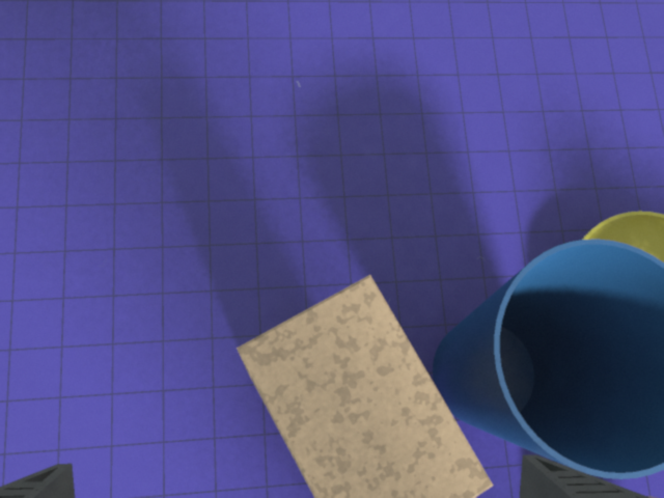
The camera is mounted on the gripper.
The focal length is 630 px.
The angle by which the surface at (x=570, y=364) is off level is 84°.
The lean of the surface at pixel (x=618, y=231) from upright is 40°.
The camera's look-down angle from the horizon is 75°.
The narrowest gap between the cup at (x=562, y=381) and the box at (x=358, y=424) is 2.4 cm.
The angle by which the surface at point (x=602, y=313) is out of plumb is 5°.
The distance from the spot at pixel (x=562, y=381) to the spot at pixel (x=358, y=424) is 17.6 cm.
